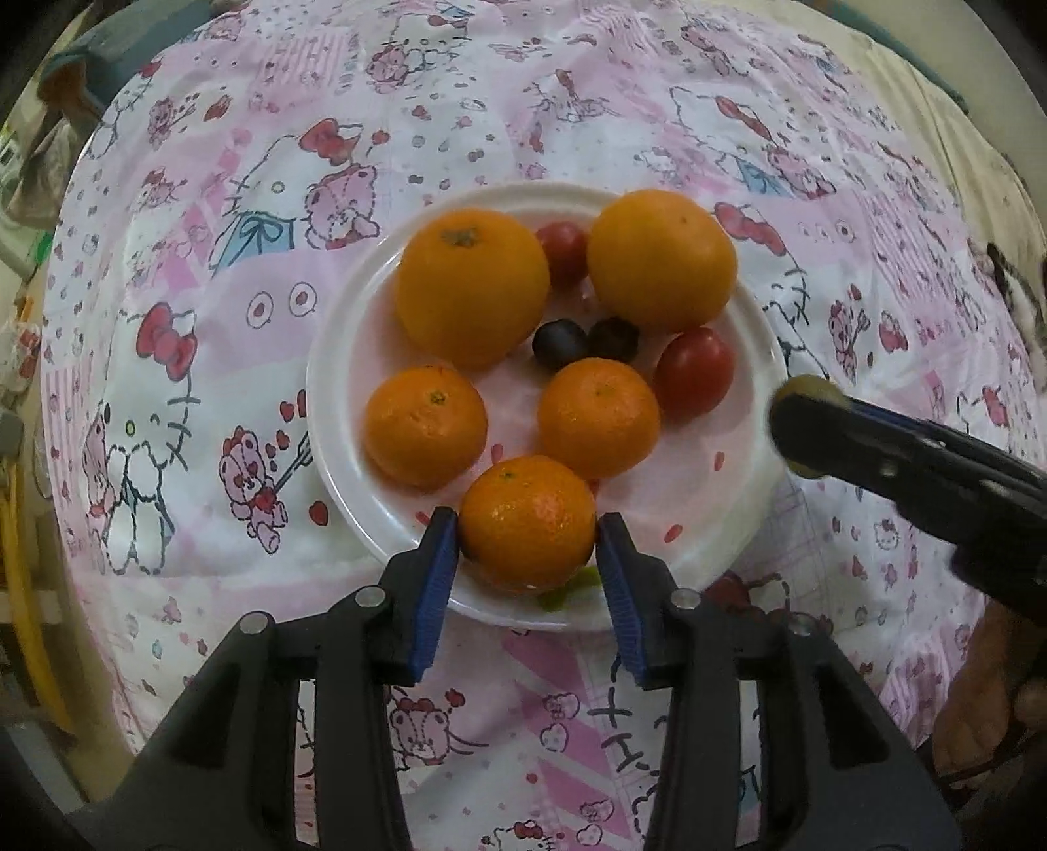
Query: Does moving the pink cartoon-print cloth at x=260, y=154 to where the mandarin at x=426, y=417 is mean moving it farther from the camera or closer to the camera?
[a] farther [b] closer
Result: [b] closer
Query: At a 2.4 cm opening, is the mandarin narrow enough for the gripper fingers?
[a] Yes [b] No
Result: [b] No
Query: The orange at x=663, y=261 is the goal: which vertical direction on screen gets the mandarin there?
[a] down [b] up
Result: [b] up
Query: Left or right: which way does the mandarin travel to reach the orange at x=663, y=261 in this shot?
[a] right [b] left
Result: [a] right
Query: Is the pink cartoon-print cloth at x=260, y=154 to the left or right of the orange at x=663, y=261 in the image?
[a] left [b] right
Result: [a] left
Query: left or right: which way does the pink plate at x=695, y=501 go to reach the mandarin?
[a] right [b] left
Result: [b] left
